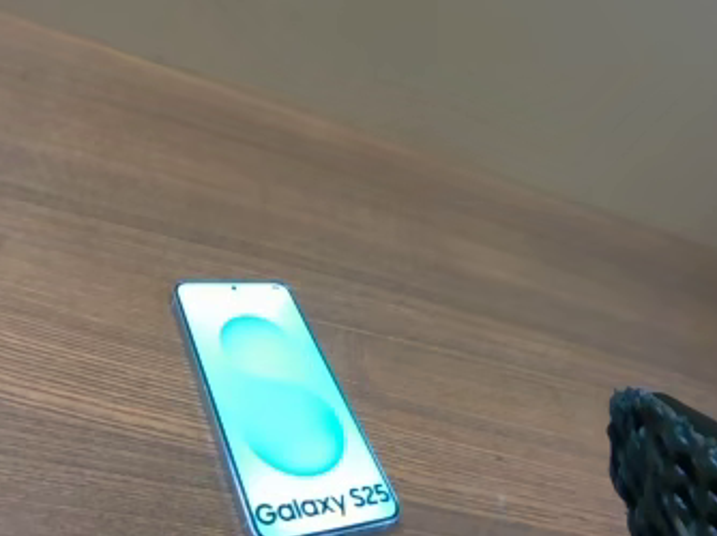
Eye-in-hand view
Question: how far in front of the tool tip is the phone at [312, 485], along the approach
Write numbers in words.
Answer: One hundred thirty-four millimetres

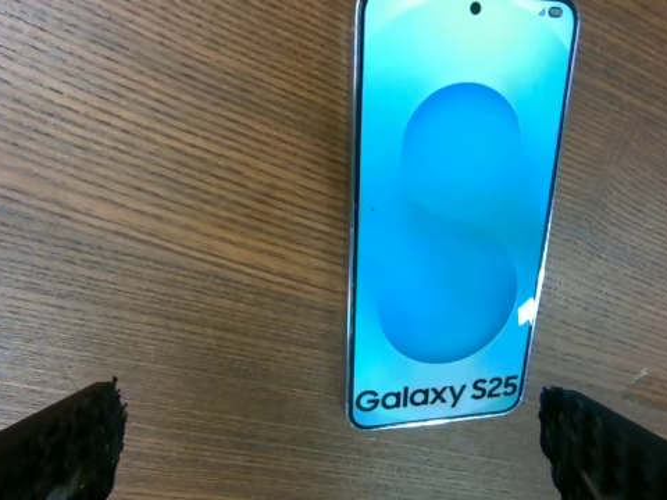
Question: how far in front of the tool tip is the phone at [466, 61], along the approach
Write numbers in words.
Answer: Seventy-four millimetres

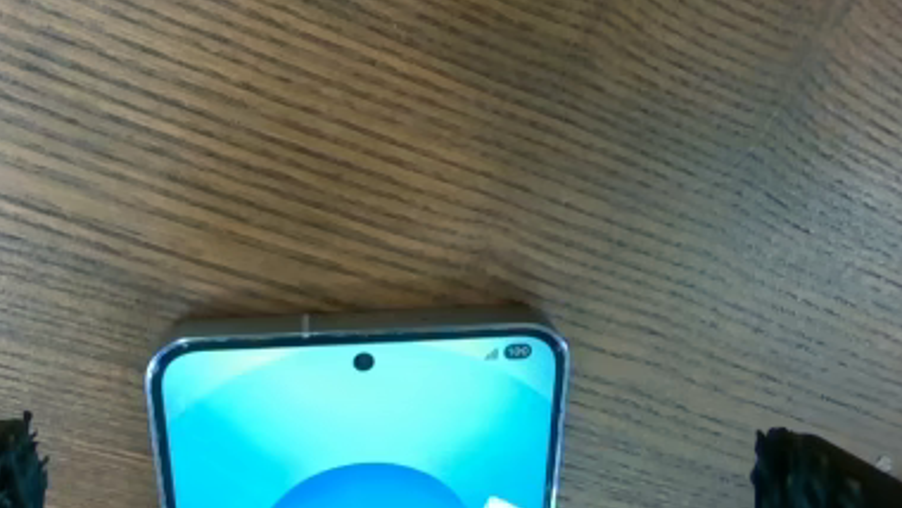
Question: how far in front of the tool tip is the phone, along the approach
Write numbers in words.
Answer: Thirty millimetres

